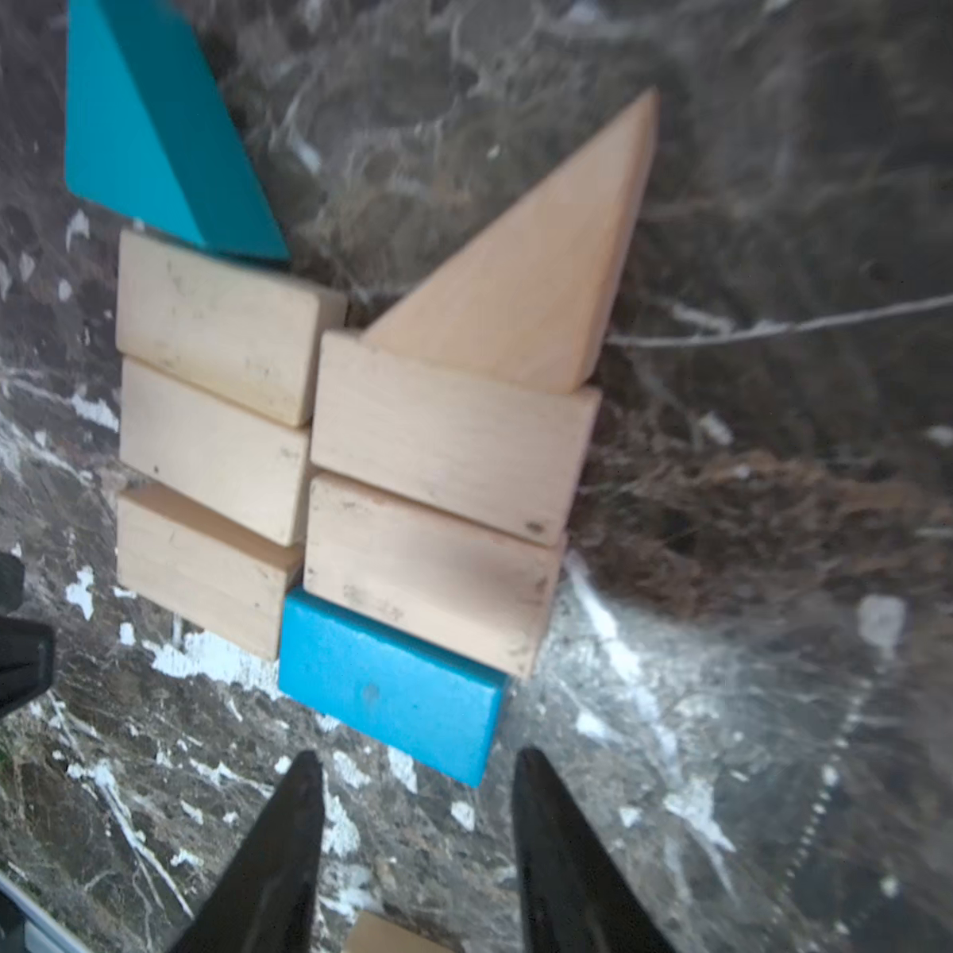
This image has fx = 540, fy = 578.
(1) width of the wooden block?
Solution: approximately 0.030m
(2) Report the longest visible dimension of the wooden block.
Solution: approximately 0.061m
